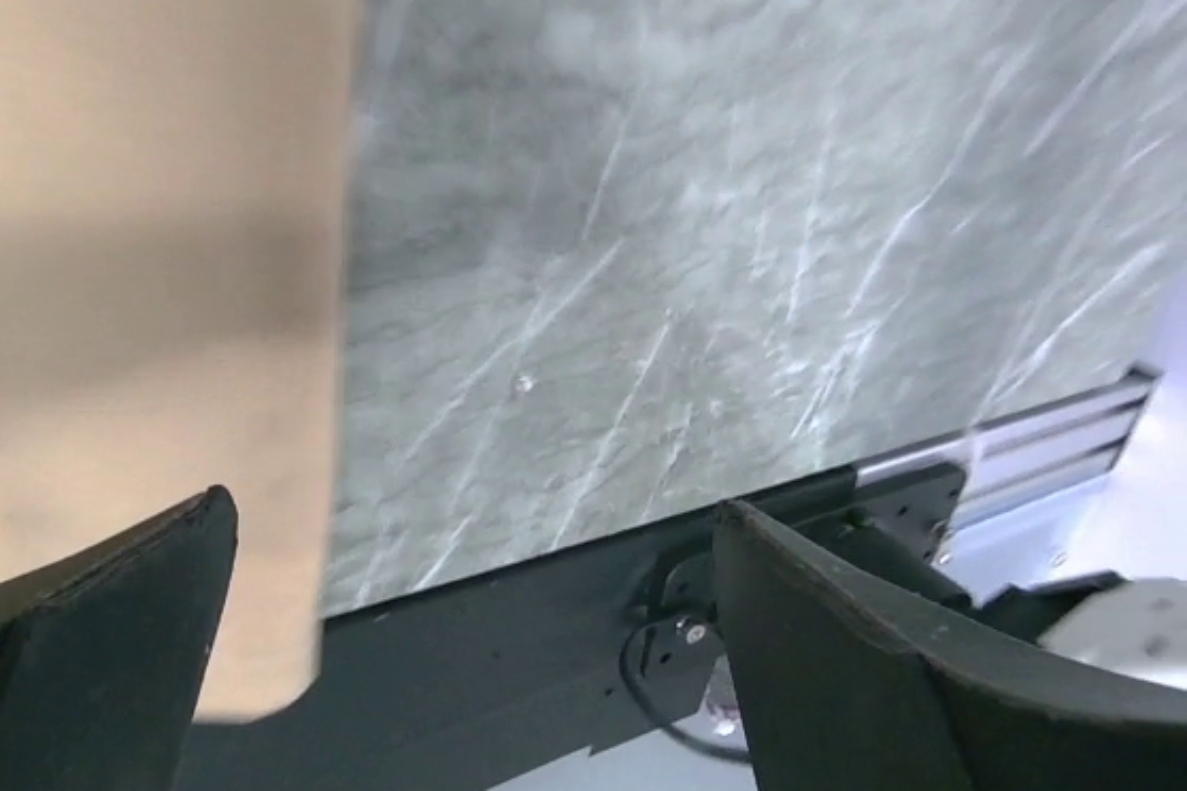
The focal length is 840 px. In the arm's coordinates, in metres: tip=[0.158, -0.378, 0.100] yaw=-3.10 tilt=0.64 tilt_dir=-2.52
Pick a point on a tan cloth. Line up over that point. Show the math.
Tan cloth: at (88, 103)
Where the gripper would land: (298, 327)
Gap right in the picture ≈ -0.037 m
Gap up in the picture ≈ 0.060 m
Picture right, in the arm's axes = (cos(yaw), sin(yaw)) = (cos(-3.10), sin(-3.10)) = (-0.999, -0.042)
Picture up, in the arm's axes = (-sin(yaw), cos(yaw)) = (0.042, -0.999)
Move = gap right * picture right + gap up * picture up = -0.037 * (-0.999, -0.042) + 0.060 * (0.042, -0.999) = (0.039, -0.058) m
Goal = tip + move = (0.158, -0.378) + (0.039, -0.058) = (0.197, -0.436) m
Distance to move = sqrt(0.039^2 + (-0.058)^2) = 0.070 m
Lined up to begin with (within 0.02 m)? 0.070 >= 0.02, so no
